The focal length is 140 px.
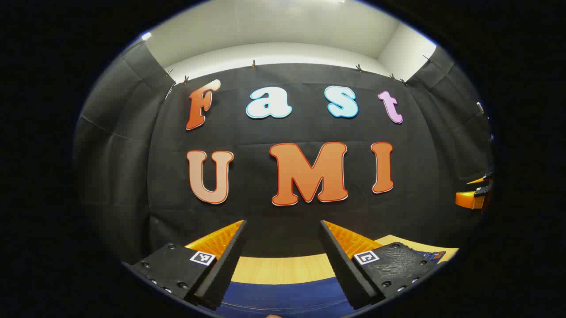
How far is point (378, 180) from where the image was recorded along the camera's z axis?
1.994 ft

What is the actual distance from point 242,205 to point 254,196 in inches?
3.35

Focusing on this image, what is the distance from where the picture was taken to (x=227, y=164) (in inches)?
25.96

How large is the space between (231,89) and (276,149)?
505 millimetres

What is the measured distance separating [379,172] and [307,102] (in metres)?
0.569

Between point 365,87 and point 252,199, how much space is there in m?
1.057

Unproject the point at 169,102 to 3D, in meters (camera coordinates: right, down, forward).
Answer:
(-0.835, -0.512, 0.705)

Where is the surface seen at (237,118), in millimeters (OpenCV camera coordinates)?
(-236, -270, 690)

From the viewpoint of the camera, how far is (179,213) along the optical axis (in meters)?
0.635

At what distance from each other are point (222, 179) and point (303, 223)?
480mm

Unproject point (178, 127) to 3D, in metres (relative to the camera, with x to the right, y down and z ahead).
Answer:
(-0.643, -0.248, 0.685)

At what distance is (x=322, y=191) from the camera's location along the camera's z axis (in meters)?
0.658

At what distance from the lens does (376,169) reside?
0.618 metres

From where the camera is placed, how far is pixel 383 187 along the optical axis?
60.1 centimetres

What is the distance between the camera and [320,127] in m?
0.688

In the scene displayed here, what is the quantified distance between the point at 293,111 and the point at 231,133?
1.132 feet

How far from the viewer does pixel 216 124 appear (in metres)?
0.688

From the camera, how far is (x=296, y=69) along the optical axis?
713 mm
